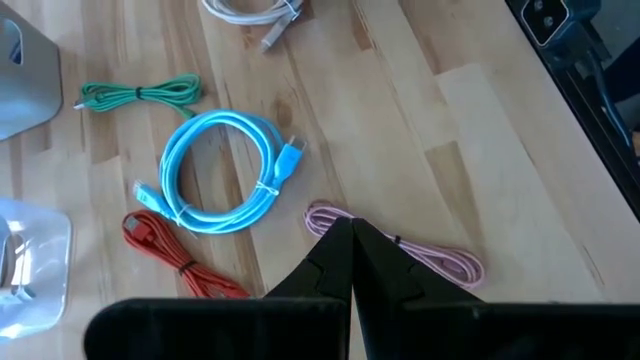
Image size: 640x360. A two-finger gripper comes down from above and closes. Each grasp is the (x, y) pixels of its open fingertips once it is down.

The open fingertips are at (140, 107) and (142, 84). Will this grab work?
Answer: Yes

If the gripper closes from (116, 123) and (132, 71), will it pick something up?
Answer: Yes

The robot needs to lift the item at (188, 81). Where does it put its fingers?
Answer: [[138, 109], [143, 82]]

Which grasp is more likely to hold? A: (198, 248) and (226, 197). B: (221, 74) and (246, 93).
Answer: A

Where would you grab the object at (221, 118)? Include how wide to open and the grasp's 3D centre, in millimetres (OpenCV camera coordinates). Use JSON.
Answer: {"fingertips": [[182, 238], [205, 199]], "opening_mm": 45, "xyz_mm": [-130, 36, 329]}

